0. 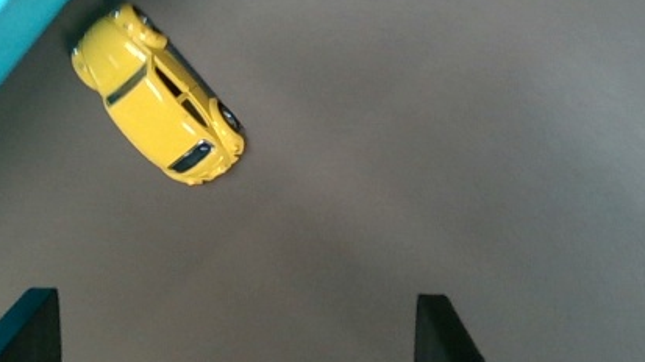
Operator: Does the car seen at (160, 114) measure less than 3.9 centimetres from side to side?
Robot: no
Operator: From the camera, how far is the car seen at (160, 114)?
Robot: approx. 31.1 centimetres
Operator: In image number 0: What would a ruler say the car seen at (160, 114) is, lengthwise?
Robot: approx. 10.6 centimetres
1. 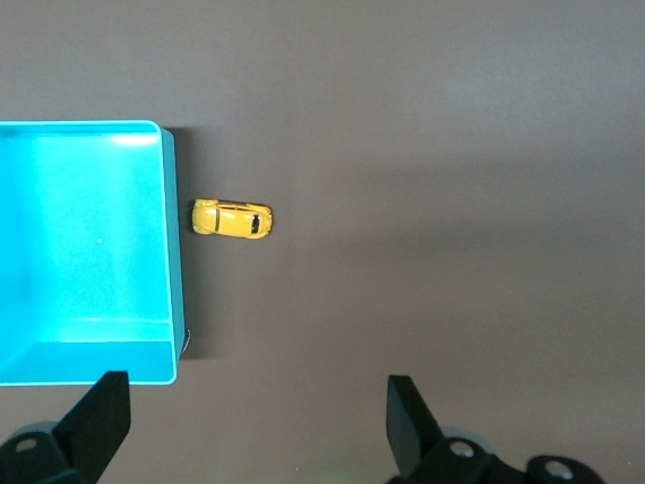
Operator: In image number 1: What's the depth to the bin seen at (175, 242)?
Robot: approx. 57.0 centimetres
